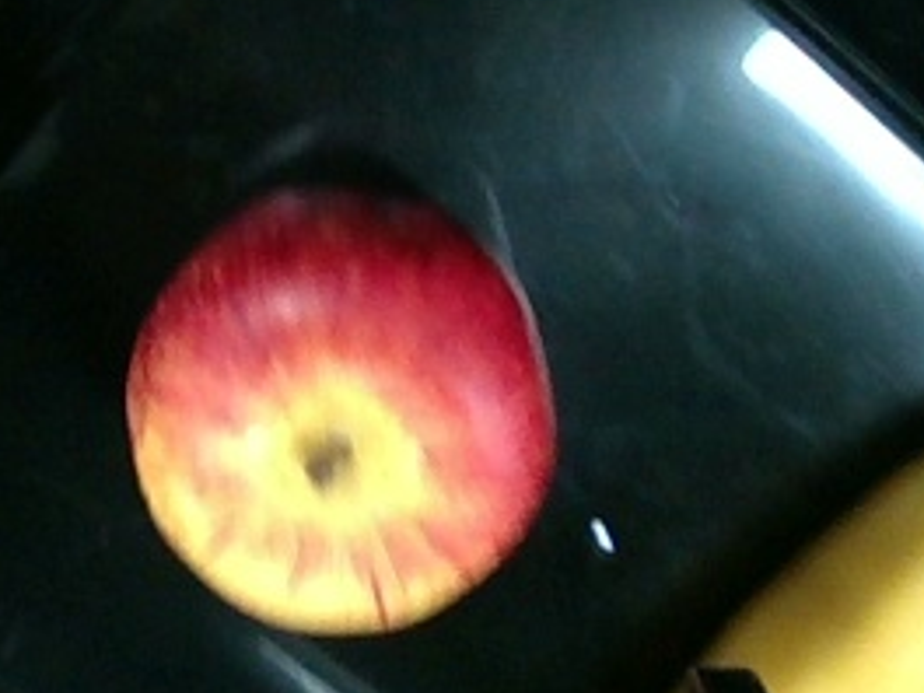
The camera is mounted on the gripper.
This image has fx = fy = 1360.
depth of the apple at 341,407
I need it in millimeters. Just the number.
211
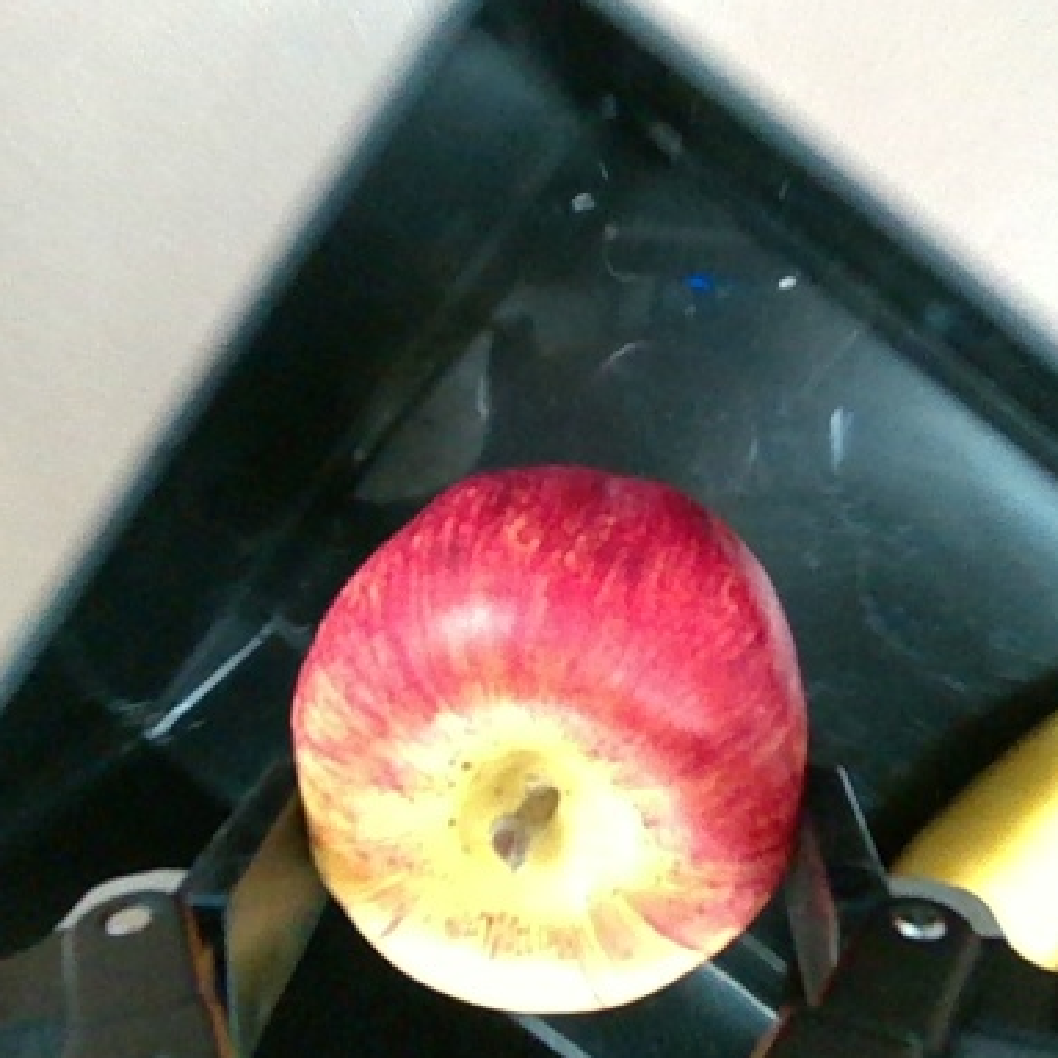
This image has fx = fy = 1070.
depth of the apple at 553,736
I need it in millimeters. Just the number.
130
